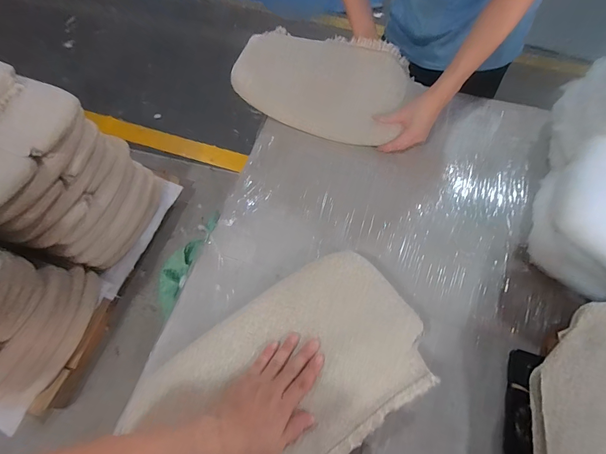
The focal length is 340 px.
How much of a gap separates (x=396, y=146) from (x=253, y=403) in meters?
0.58

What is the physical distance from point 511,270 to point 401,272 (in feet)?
0.68

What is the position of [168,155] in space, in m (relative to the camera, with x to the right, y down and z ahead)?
(-0.701, -0.376, 1.794)

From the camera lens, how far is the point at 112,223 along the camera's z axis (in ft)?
4.26

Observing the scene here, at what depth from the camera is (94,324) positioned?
1265 millimetres

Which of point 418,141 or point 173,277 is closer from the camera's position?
point 418,141

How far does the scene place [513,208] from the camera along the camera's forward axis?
2.290 ft

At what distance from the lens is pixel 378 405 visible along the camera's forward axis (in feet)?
1.60

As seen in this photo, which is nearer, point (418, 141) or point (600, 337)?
point (600, 337)

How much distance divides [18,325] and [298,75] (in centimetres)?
109.3

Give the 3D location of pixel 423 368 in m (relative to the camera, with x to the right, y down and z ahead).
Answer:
(0.183, 0.215, 0.506)

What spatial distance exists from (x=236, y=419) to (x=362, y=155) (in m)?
0.57

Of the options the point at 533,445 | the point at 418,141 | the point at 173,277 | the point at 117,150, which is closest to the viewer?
the point at 533,445

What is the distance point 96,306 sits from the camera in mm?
1278

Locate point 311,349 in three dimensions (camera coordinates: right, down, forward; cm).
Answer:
(1.4, 19.1, 52.5)

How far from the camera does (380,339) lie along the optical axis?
52.3cm

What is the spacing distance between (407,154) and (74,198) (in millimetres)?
1052

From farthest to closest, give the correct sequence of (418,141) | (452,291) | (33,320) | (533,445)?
1. (33,320)
2. (418,141)
3. (452,291)
4. (533,445)

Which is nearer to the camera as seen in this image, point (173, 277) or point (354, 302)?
point (354, 302)

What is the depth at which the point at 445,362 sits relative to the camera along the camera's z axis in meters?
0.56

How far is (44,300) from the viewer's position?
109.9cm

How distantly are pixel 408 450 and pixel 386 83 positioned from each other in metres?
0.72

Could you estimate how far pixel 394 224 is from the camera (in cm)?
69.0
